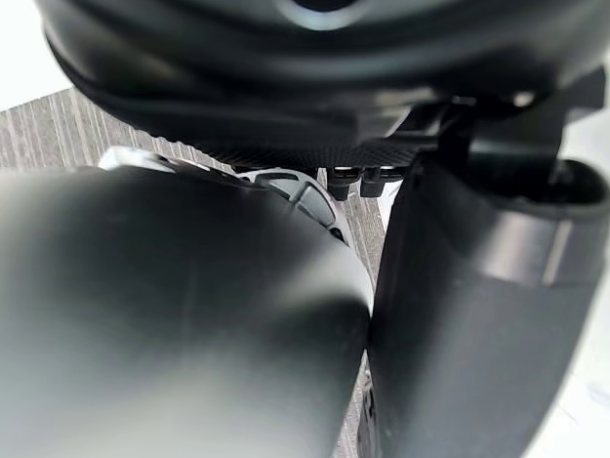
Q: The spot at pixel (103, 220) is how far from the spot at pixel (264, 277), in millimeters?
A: 43 mm
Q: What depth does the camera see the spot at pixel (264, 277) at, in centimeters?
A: The depth is 8.0 cm.
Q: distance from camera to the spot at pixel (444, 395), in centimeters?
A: I'd estimate 4.8 cm.
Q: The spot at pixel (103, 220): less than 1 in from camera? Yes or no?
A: no
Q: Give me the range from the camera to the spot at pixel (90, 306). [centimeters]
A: The depth is 6.5 cm.
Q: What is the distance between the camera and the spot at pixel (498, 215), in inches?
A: Close to 1.5 in.
